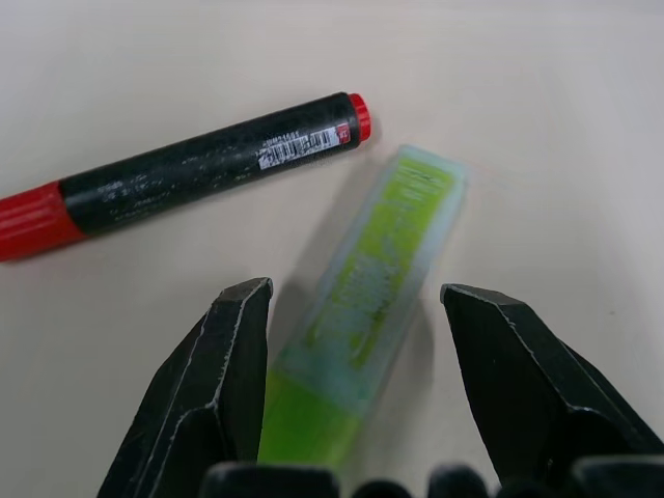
How far away from the viewer does the point at (341, 137) sit in mm? Number only.
138
Estimate the camera's range to the point at (397, 191). Use mm. Number only.
131
Which of the point at (302, 267) and the point at (310, 440) is the camera farther from?
point at (302, 267)
When you look at this picture and think about how far things are from the camera, which would you say is nearer, the point at (551, 406) or the point at (158, 146)?
point at (551, 406)
Quick sanity check: the point at (208, 203) more than 200 millimeters out from the camera? Write 1 for yes and 0 for no.
0
How far is it from the point at (551, 406) over to the point at (341, 137) in mm? Number only.
102
